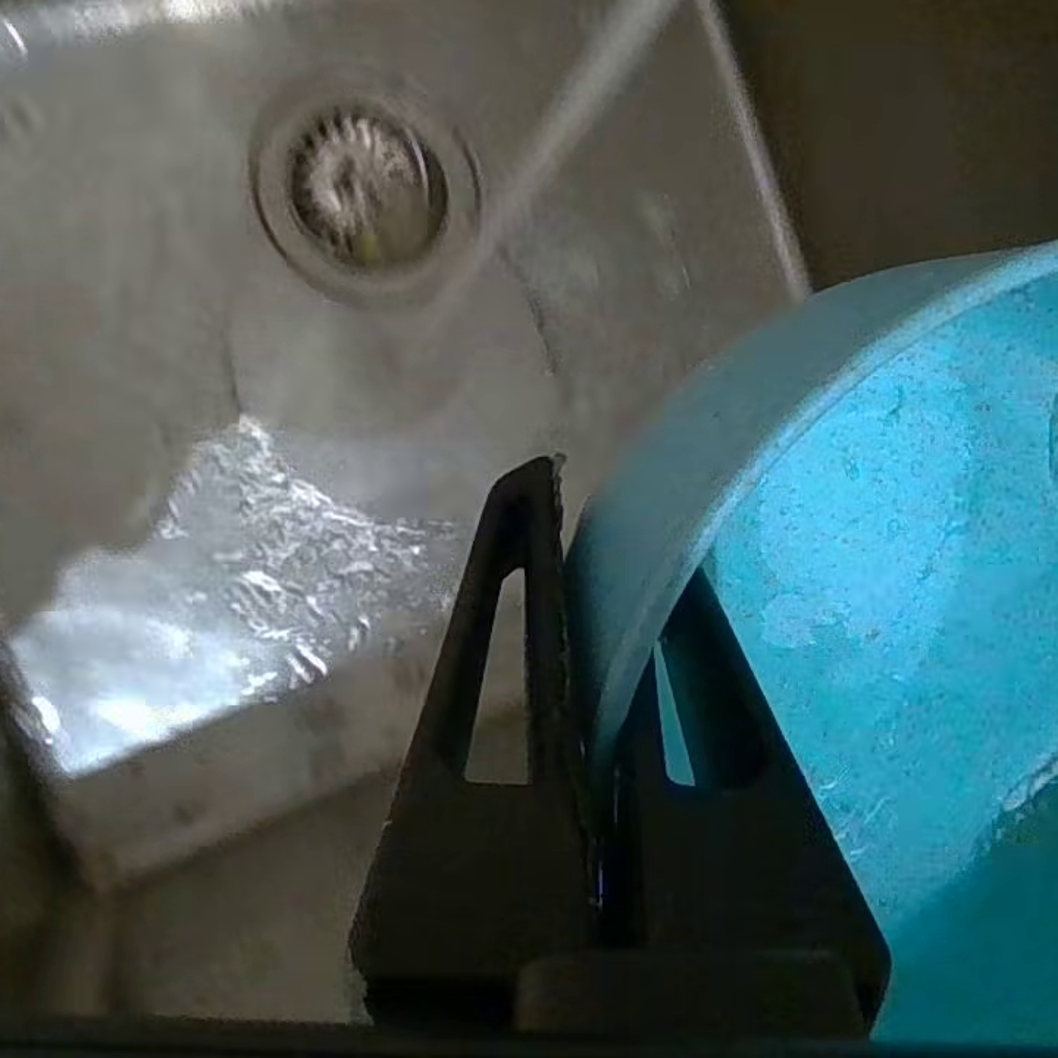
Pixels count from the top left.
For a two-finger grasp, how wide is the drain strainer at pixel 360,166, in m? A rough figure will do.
I'd estimate 0.11 meters.
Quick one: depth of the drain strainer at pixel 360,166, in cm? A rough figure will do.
The depth is 47 centimeters.
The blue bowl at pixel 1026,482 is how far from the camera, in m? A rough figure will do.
Its depth is about 0.15 meters.
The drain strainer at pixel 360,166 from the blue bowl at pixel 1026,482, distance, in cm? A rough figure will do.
About 39 centimeters, straight-line.
